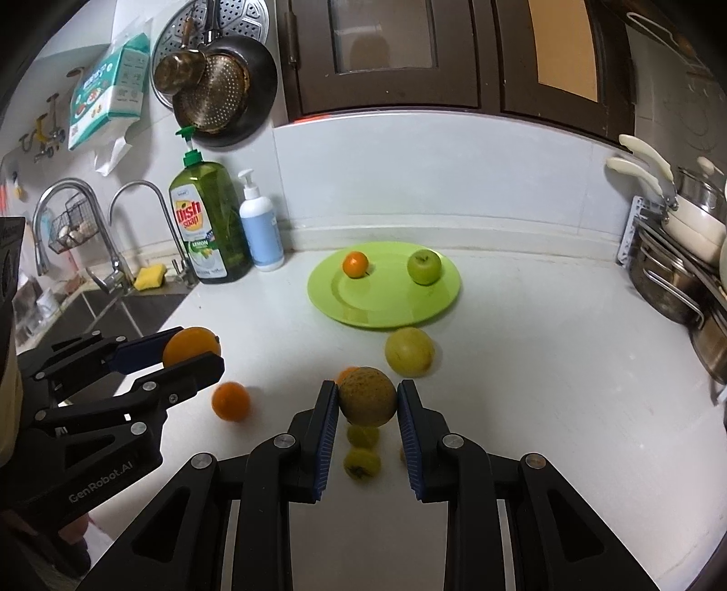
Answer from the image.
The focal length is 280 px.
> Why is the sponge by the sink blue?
The sponge by the sink is actually yellow, not blue.
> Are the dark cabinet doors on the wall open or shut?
Shut
> Check which of the spot at pixel <270, 411> and the spot at pixel <329, 176> is farther from the camera.
spot at pixel <329, 176>
> Assess if the orange at <231, 401> is at a larger distance from the camera than the brown round fruit at <367, 397>.
Yep
> Compared with the spot at pixel <247, 437>, is the spot at pixel <236, 240> farther from the camera?
Yep
> What distance is the spot at pixel <291, 269> from the camera at? Report lengths in centimetres. Just the number.
48.6
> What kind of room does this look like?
A kitchen
